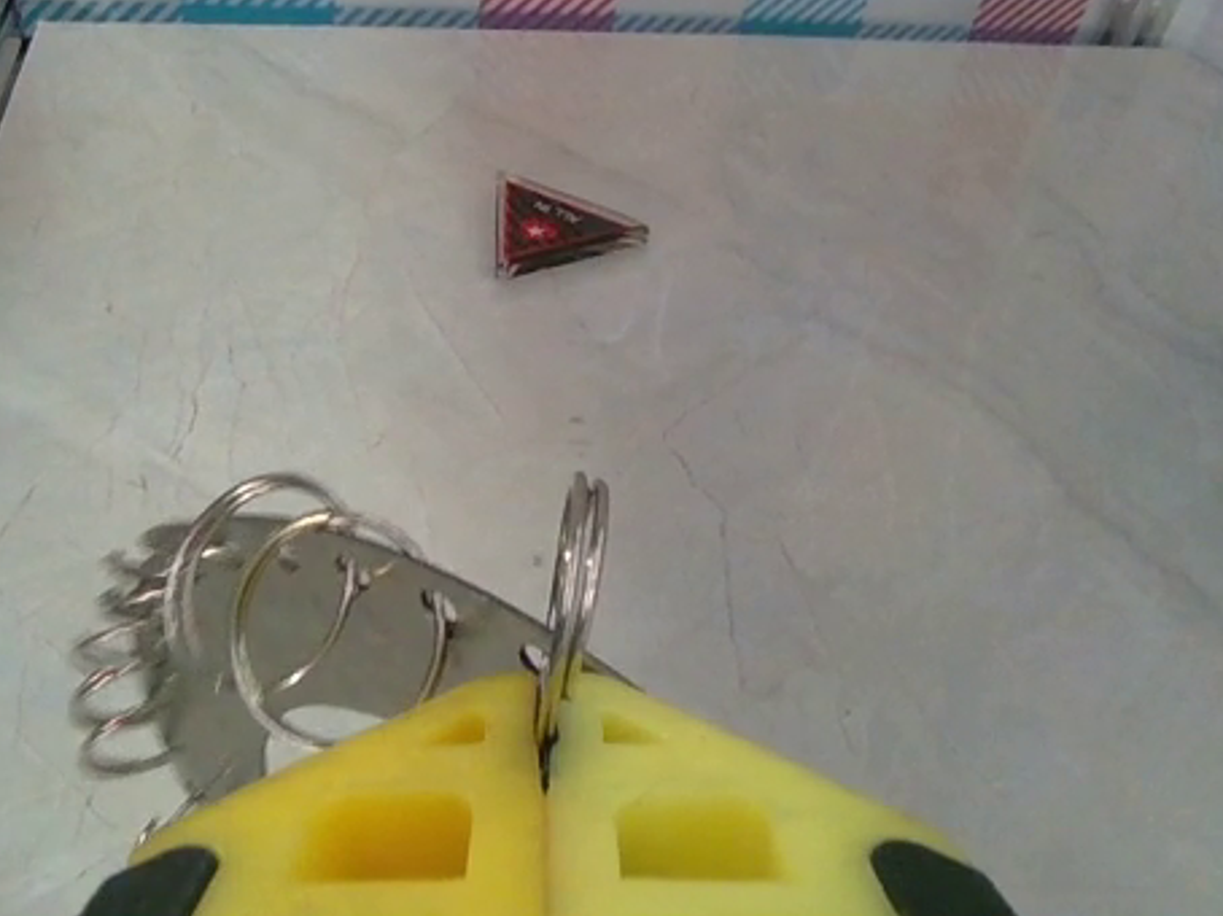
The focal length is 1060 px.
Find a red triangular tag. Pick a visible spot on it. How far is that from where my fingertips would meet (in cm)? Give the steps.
Where the fingertips would meet: at (543, 734), depth ≈ 9.3 cm
Red triangular tag: at (561, 224), depth ≈ 41.3 cm
Ahead = object depth - fingertip depth = 41.3 - 9.3 = 32.0 cm
Right of the fingertips ≈ 1.2 cm
Down from the fingertips ≈ -7.8 cm
Straight-line distance = √(ahead² + right² + down²) = √(32.0² + 1.2² + (-7.8)²) = 33.0 cm
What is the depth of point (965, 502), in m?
0.326
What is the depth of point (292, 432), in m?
0.318
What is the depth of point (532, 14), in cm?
65.7
